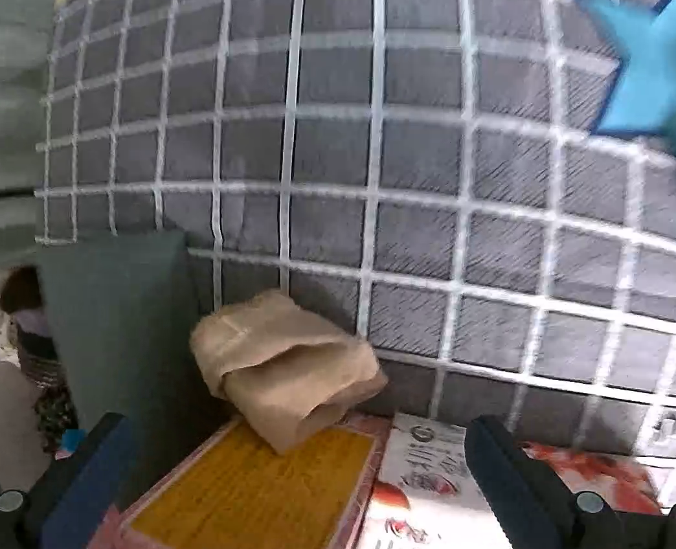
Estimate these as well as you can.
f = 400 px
### does the camera sit more than 65 mm from point x=151, y=514
True or false?
True

### Tell me the distance from the viewpoint to point x=206, y=454. Answer in a sentence.
The range from the camera to point x=206, y=454 is 154 mm.

### Report the depth value at point x=90, y=259. Answer in a sentence.
Judging by eye, point x=90, y=259 is 152 mm from the camera.

### Camera-wise, point x=78, y=14 or point x=438, y=419, which is closer? Answer in a sentence.
From the camera's viewpoint, the closer of point x=78, y=14 and point x=438, y=419 is point x=438, y=419.

### How far back from the lens is point x=158, y=368? Answer in a sentence.
The camera's distance to point x=158, y=368 comes out to 184 mm.

